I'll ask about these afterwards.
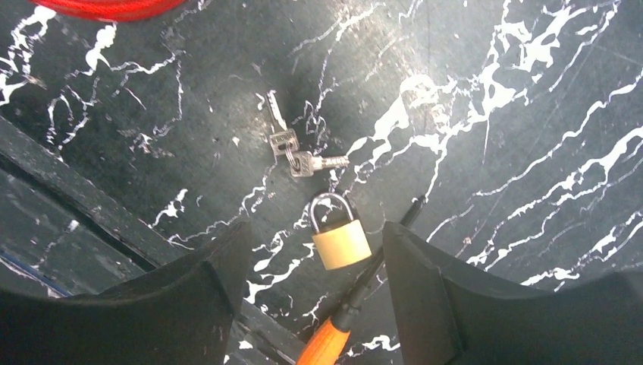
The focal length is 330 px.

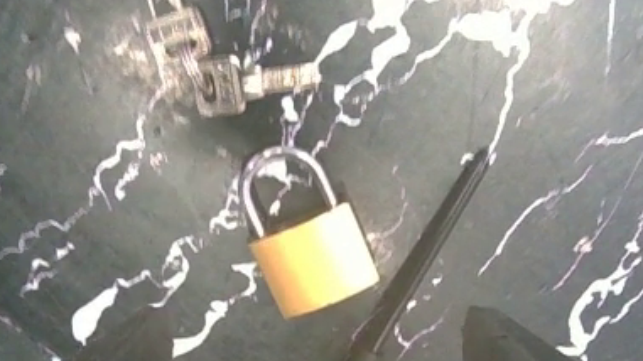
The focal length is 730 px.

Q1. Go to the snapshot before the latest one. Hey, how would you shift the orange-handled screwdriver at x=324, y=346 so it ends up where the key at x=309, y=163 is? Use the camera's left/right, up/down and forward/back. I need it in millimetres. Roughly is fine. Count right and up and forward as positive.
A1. -11, 143, -36

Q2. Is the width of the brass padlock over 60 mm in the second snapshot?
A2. no

